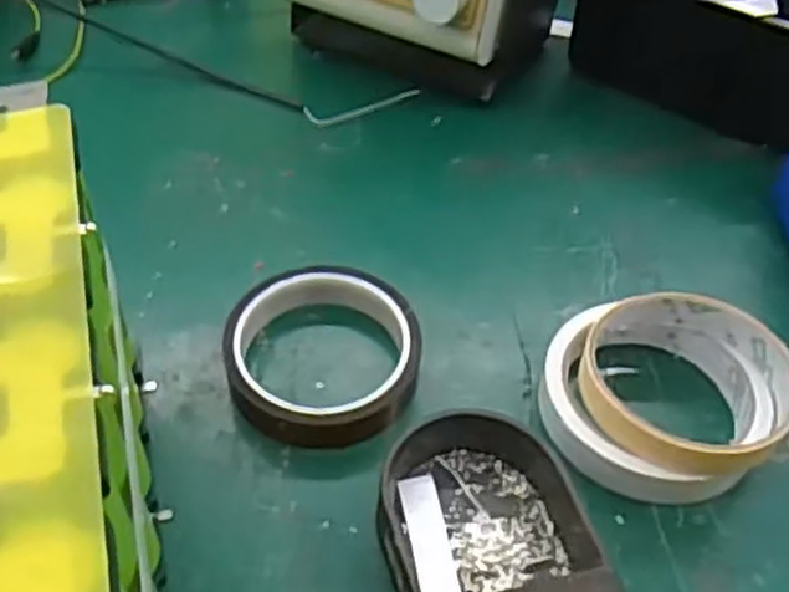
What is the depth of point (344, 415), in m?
0.416
